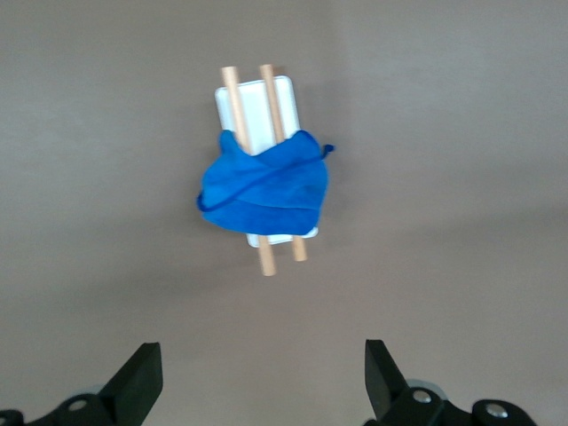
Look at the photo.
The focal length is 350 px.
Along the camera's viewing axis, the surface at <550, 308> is 0.577 m out.
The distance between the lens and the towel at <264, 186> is 0.370 m.
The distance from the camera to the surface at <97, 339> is 0.560 m.
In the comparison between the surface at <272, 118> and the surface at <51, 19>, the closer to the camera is the surface at <272, 118>.
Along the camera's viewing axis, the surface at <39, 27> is 0.468 m out.
